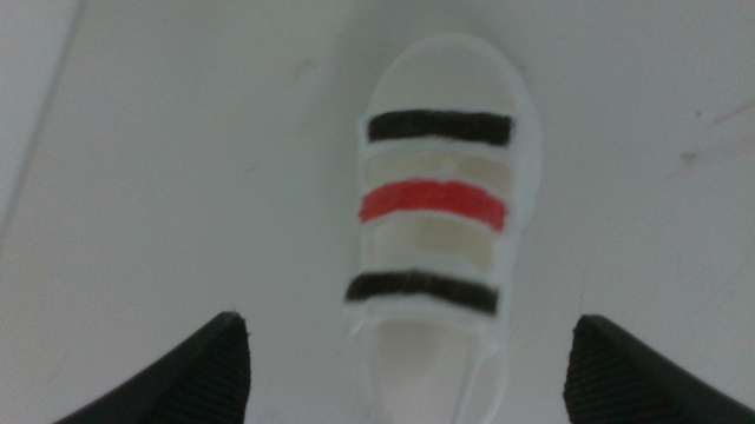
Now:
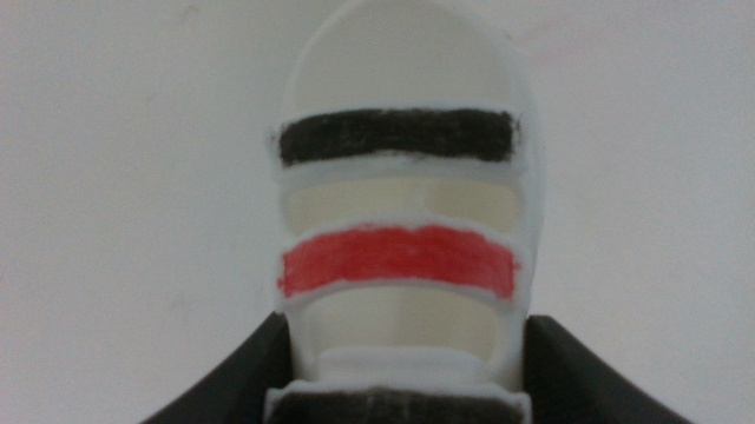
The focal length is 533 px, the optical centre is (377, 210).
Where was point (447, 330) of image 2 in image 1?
moved
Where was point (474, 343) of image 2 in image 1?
moved
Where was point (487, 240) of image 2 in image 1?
moved
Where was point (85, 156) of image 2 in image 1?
[144, 234]
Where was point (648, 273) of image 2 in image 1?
out of view
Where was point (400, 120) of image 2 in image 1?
moved
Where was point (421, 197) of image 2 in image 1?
moved
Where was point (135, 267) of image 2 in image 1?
hidden
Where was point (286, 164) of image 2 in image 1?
moved
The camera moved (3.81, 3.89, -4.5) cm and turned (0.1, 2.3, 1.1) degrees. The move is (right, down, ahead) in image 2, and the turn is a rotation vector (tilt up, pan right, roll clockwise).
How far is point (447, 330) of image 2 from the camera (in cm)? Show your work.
Match in image 1: it moved, so can't triangulate
Estimated depth ≈ 10.2 cm
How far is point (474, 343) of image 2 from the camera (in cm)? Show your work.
Match in image 1: it moved, so can't triangulate
Estimated depth ≈ 10.5 cm
